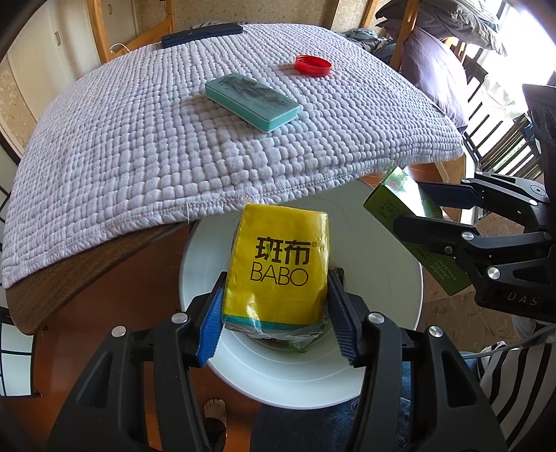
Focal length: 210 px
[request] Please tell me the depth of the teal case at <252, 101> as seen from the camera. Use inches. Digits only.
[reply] 6.0
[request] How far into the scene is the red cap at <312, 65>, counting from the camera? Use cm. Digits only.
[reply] 22.3
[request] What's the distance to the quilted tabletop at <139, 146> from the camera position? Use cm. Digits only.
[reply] 14.3
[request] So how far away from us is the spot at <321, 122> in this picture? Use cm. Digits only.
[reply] 17.4
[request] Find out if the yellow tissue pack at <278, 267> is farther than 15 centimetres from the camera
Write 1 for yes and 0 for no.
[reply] 0
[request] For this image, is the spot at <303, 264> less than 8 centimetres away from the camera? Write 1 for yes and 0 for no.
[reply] 0
